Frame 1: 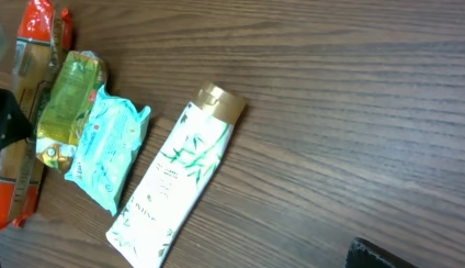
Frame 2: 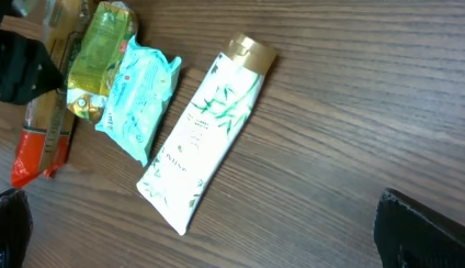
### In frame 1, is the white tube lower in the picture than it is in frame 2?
yes

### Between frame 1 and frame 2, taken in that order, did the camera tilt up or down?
down

